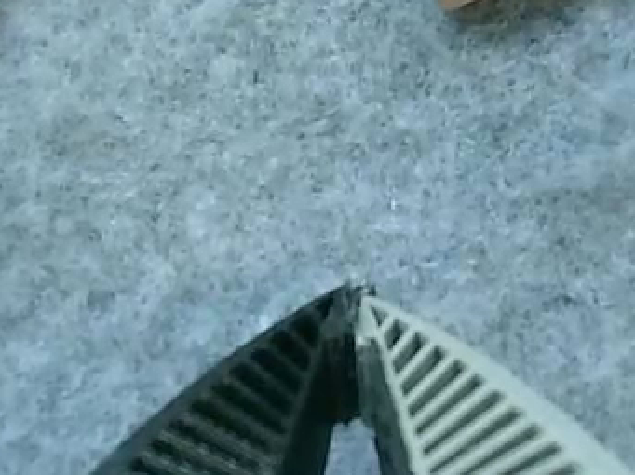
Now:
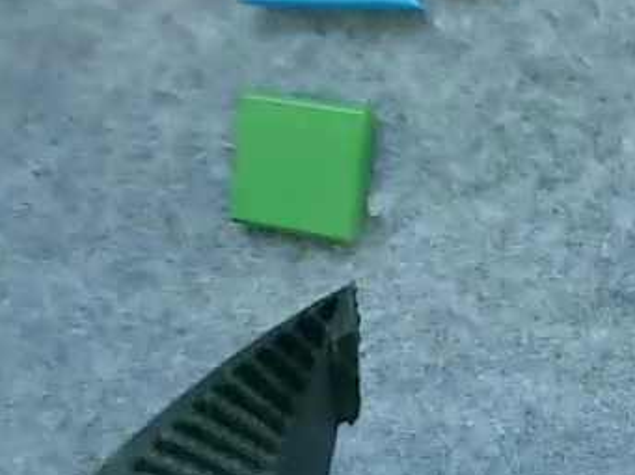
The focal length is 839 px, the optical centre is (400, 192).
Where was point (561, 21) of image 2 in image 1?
[84, 68]
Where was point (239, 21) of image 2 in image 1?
out of view
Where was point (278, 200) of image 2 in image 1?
out of view
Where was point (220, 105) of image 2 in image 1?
out of view
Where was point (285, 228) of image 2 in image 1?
out of view
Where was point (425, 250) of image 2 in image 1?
out of view
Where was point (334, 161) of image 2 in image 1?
out of view
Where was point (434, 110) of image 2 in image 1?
out of view
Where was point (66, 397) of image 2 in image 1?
out of view
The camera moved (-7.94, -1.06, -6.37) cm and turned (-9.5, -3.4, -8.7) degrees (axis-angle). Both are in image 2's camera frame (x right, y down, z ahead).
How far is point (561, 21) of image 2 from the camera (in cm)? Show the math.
In image 1: (84, 68)
Lens distortion: small
Without the rotation = (84, 68) rotated by (9.5, 3.4, 8.7) degrees = (161, -119)
Parallax in x = 161 − 561 = -400 px
Pixels from centre = 161 − 400 = -239 px
Depth = (focal length × move right − pixels from centre × move ahead) / parallax = (839 × (-7.94) − (-239) × (-6.37)) / (-400) = (-6661.66 − 1522.43) / (-400) = -8184.09 / (-400) = 20.5 cm
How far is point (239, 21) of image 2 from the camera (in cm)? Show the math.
In image 1: out of view, so can't triangulate
Estimated depth ≈ 22.6 cm
